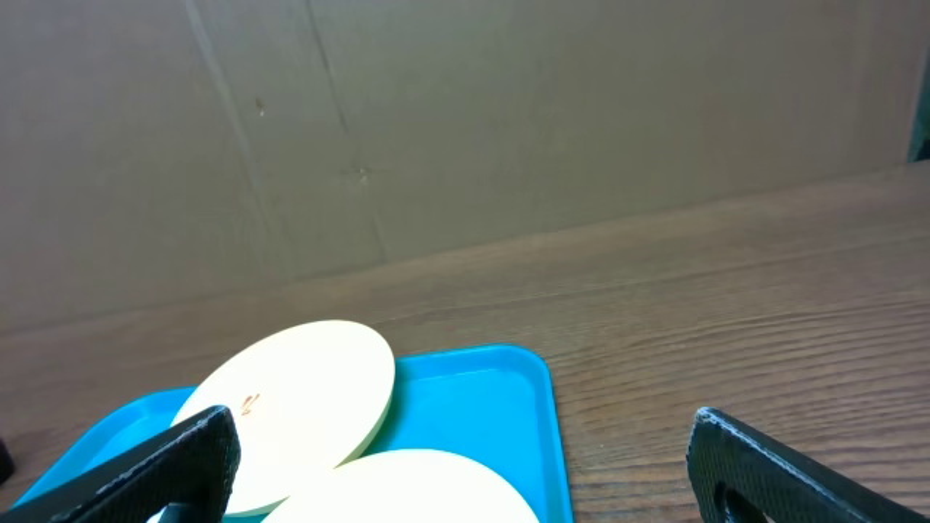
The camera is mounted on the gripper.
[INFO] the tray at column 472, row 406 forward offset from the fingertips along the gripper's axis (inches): 8.2
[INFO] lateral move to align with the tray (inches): right: 0.3
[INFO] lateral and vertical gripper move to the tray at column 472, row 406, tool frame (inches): right: 0.3, then down: 7.1
